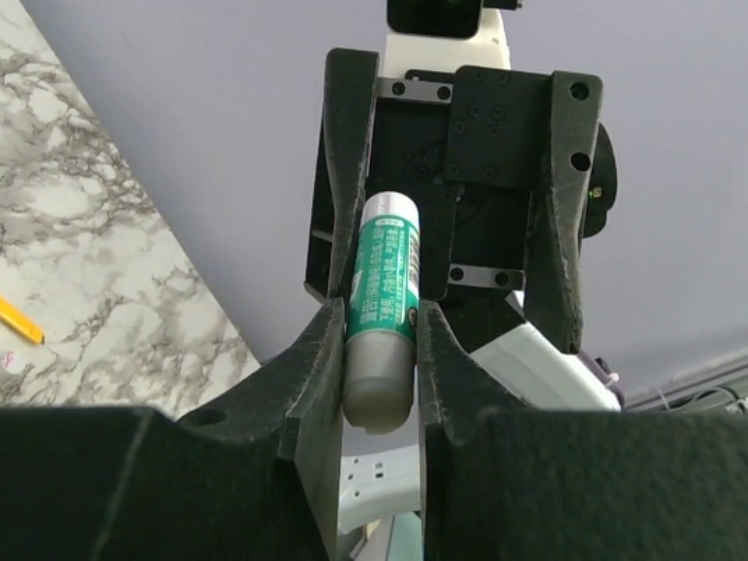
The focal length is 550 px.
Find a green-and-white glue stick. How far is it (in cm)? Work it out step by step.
Location: (381, 300)
Endpoints: (349, 310), (416, 315)
Span in the image = sqrt((416 - 349)^2 + (315 - 310)^2) = 67 px
True span ≈ 1.8 cm
Distance from the camera = focal length * true span / span in the image = 550 * 1.8 / 67 = 14.8 cm
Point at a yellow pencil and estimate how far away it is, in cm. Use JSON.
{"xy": [0, 307], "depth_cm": 47.1}
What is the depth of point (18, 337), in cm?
48.3
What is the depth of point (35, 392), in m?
0.475
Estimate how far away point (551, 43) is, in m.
0.671
